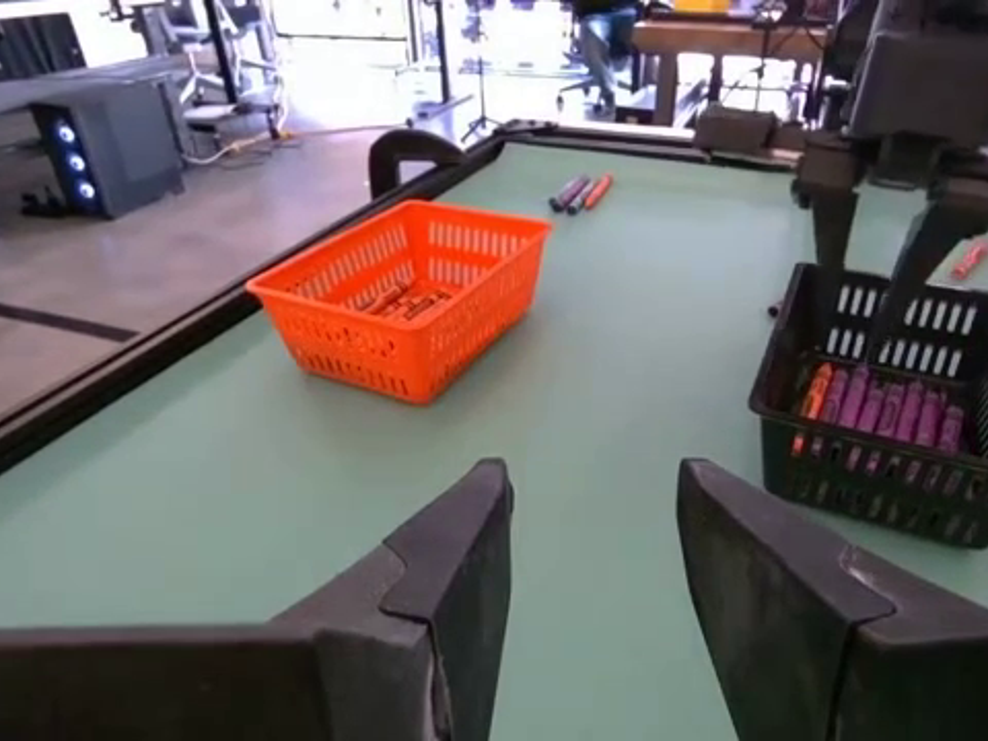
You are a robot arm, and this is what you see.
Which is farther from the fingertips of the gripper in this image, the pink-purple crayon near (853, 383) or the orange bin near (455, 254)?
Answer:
the orange bin
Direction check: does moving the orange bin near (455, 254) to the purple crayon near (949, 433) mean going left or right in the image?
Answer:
right
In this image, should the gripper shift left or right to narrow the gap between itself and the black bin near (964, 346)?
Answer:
right
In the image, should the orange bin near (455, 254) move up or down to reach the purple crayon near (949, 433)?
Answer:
down
